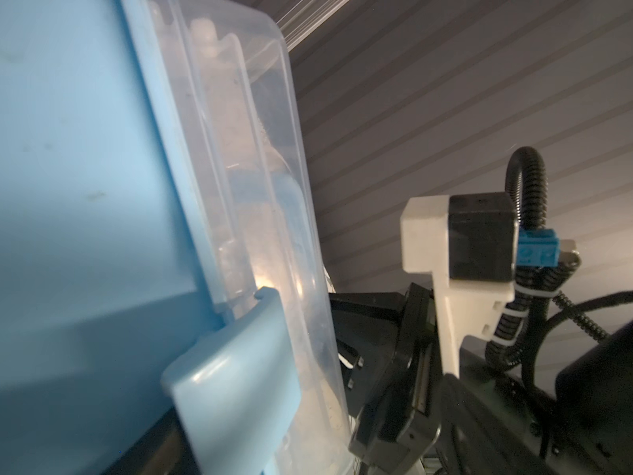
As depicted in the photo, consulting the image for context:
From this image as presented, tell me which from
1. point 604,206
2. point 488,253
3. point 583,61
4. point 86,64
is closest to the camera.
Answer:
point 86,64

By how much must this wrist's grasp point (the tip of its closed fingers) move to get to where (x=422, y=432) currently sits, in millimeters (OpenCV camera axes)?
(45, 31, 25)

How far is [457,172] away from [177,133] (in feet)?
1.708

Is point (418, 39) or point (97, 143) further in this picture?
point (418, 39)

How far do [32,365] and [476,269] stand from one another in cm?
14.6

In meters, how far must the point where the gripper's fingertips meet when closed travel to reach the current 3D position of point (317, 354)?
0.052

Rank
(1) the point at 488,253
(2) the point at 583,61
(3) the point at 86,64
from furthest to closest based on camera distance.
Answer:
(2) the point at 583,61 → (1) the point at 488,253 → (3) the point at 86,64

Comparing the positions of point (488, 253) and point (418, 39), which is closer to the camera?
point (488, 253)

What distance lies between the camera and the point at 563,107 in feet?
1.347

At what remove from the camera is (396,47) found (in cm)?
48.4

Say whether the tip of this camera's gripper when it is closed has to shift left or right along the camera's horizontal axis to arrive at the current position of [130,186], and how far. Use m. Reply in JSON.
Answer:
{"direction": "left", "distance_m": 0.055}

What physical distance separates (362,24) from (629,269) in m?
0.618

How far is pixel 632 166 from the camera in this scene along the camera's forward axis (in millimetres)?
396

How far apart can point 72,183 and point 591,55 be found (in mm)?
621

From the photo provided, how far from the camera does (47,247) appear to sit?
0.229 feet

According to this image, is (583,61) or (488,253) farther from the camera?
(583,61)

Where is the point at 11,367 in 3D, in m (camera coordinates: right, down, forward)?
(-0.075, 0.030, 0.069)

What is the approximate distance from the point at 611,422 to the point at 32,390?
0.664 feet

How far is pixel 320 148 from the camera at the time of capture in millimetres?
592

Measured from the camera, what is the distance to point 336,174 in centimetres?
59.1

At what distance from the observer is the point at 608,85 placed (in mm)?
385

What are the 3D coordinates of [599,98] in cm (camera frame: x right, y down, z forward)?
(43.7, -20.1, 39.1)

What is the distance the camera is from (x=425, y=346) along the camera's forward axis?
14.7cm

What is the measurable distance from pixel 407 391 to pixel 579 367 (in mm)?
84

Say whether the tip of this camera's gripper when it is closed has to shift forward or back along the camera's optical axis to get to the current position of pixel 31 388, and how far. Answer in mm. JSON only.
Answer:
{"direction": "back", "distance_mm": 23}

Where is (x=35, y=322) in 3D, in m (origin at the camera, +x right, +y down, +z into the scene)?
(-0.069, 0.019, 0.069)

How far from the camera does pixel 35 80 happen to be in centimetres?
6.4
